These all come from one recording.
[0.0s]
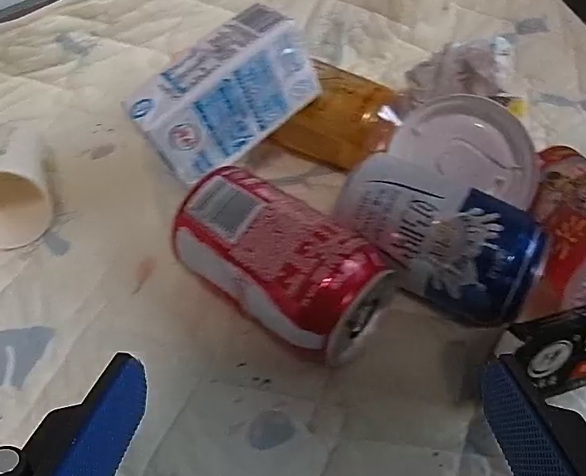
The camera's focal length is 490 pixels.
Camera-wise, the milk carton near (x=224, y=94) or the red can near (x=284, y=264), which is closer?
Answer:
The red can is closest.
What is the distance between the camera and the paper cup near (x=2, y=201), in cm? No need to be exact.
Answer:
About 30 cm.
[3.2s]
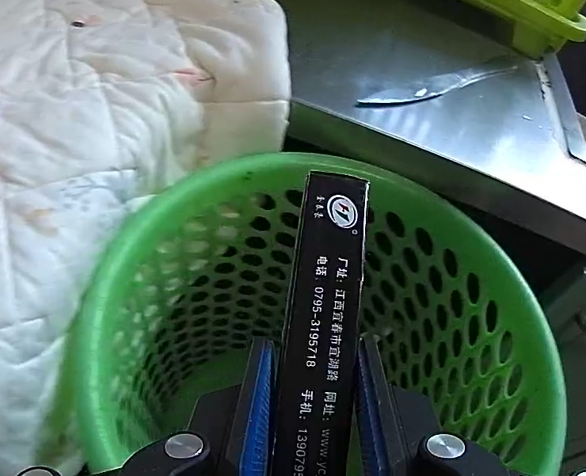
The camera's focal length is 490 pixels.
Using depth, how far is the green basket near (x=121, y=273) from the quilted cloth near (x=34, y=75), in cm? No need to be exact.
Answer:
Around 13 cm, point to point.
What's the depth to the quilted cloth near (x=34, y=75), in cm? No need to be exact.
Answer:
The quilted cloth near (x=34, y=75) sits about 24 cm away.
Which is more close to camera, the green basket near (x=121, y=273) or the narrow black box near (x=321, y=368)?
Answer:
Going with the narrow black box.
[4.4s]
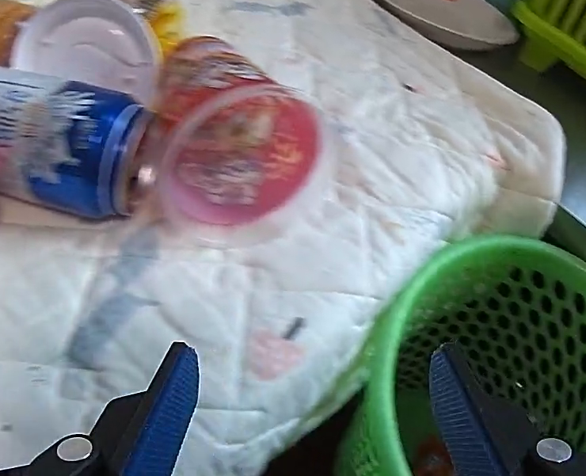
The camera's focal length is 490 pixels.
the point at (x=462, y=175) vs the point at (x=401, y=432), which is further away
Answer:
The point at (x=401, y=432) is more distant.
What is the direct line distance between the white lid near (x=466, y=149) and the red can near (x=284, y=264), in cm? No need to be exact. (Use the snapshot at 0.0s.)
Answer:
15 cm
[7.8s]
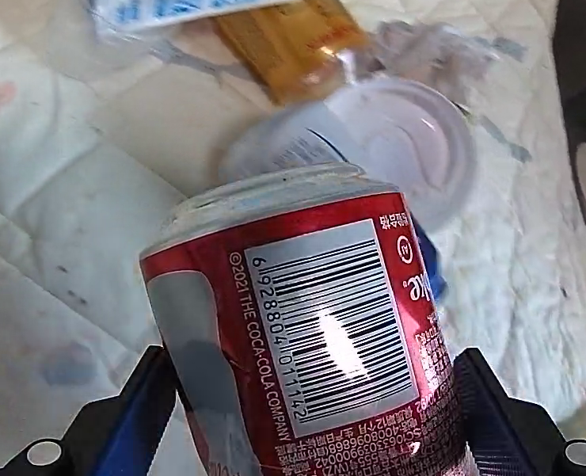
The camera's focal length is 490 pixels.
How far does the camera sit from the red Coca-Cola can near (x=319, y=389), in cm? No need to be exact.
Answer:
Roughly 9 cm.
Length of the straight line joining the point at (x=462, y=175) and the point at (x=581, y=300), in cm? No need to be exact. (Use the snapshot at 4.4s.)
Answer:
Roughly 16 cm in a straight line.
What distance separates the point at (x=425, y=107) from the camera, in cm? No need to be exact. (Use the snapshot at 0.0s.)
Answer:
It's roughly 28 cm from the lens.
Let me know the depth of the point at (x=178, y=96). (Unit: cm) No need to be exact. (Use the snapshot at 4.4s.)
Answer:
It's about 23 cm away.
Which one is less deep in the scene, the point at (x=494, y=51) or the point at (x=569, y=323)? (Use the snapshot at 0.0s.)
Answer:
The point at (x=569, y=323), by the look of it.
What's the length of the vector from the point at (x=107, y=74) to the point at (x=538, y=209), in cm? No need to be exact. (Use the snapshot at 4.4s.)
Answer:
Roughly 32 cm in a straight line.
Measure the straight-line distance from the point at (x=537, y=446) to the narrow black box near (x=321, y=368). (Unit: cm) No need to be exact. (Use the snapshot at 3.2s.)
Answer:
About 19 cm apart.
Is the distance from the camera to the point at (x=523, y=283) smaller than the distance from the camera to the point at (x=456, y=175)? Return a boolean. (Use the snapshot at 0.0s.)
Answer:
True
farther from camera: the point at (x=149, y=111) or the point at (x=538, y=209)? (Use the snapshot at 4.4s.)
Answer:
I think the point at (x=538, y=209).
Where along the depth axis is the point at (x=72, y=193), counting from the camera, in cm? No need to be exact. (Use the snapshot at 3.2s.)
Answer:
Roughly 21 cm from the viewpoint.
